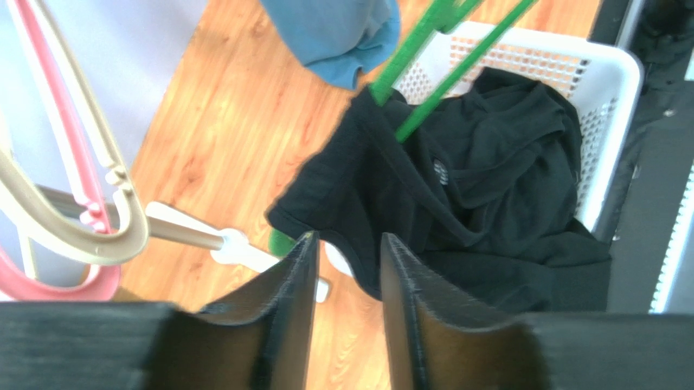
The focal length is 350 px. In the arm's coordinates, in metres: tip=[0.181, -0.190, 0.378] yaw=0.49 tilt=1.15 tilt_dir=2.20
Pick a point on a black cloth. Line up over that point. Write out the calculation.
Black cloth: pixel (466, 190)
Spot straight below the gripper: (431, 275)
Gap right in the picture ≈ 0.051 m
Gap up in the picture ≈ 0.069 m
Picture right, in the arm's axes = (cos(yaw), sin(yaw)) = (cos(0.49), sin(0.49)) = (0.882, 0.471)
Picture up, in the arm's axes = (-sin(yaw), cos(yaw)) = (-0.471, 0.882)
Move = gap right × picture right + gap up × picture up = 0.051 × (0.882, 0.471) + 0.069 × (-0.471, 0.882) = (0.012, 0.085) m
Goal = tip + move = (0.181, -0.190) + (0.012, 0.085) = (0.193, -0.105) m
Length of the move = √(0.012² + 0.085²) = 0.086 m
Already lined up (within 0.02 m)? 0.086 ≥ 0.02, so no
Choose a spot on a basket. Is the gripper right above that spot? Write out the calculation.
Basket: pixel (589, 69)
Spot straight below the gripper: (431, 275)
Gap right in the picture ≈ 0.201 m
Gap up in the picture ≈ 0.232 m
Picture right, in the arm's axes = (cos(yaw), sin(yaw)) = (cos(0.49), sin(0.49)) = (0.882, 0.471)
Picture up, in the arm's axes = (-sin(yaw), cos(yaw)) = (-0.471, 0.882)
Move = gap right × picture right + gap up × picture up = 0.201 × (0.882, 0.471) + 0.232 × (-0.471, 0.882) = (0.068, 0.299) m
Goal = tip + move = (0.181, -0.190) + (0.068, 0.299) = (0.249, 0.109) m
Length of the move = √(0.068² + 0.299²) = 0.307 m
Lined up (within 0.02 m)? 0.307 ≥ 0.02, so no
